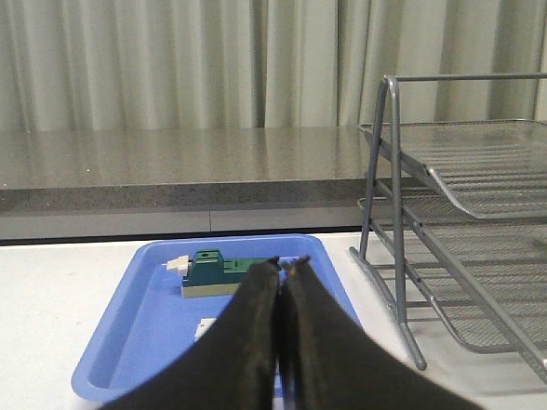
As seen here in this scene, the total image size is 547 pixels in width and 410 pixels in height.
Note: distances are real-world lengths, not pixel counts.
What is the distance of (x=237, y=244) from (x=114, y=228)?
0.223 metres

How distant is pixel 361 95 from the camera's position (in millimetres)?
1262

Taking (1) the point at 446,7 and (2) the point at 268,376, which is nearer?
(2) the point at 268,376

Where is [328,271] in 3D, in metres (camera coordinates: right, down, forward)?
(0.069, 0.083, 0.569)

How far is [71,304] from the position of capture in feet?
1.862

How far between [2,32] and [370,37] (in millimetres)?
963

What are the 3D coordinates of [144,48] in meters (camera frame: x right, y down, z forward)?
(-0.335, -0.407, 1.181)

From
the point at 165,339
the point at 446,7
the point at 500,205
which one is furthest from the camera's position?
the point at 446,7

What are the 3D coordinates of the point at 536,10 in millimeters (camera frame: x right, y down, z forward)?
(690, -510, 1180)

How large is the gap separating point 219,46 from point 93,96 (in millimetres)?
362

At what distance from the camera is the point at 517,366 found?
17.15 inches

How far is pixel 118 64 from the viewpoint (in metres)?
1.233

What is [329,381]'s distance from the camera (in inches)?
2.63

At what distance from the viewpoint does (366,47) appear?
1.218 metres

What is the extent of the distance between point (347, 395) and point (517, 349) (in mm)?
277

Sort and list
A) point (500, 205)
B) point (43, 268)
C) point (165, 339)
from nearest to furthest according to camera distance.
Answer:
point (500, 205)
point (165, 339)
point (43, 268)

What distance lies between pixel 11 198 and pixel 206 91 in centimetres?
62.8

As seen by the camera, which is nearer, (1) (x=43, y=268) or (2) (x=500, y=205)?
(2) (x=500, y=205)

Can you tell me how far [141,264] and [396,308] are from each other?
328 millimetres

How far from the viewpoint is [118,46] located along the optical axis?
121.8cm

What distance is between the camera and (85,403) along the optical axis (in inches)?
16.05

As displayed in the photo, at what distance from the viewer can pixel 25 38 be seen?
1.169 metres

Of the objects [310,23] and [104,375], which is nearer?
[104,375]
